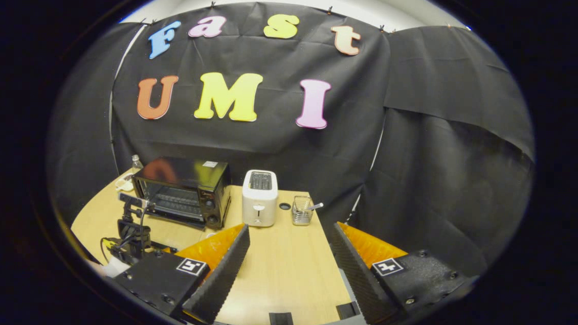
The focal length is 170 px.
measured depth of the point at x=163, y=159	57.8 cm.
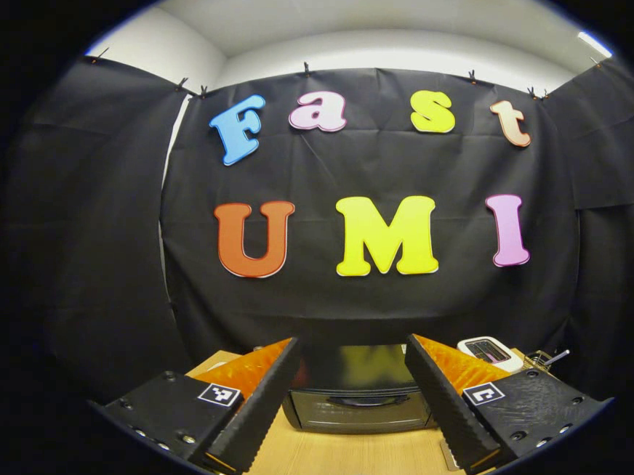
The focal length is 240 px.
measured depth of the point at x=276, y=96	81.9 cm.
